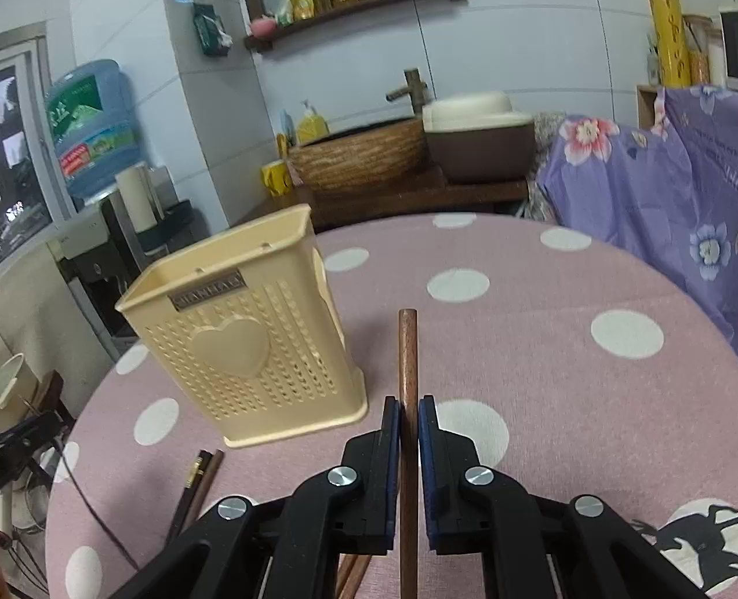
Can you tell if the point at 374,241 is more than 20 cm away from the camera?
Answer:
yep
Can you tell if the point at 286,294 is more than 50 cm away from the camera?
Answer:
nope
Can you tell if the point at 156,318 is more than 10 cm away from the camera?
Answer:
yep
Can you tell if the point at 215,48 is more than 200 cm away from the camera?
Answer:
nope
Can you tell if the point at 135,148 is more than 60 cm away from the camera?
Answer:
yep
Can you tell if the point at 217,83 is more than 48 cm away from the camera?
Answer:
yep
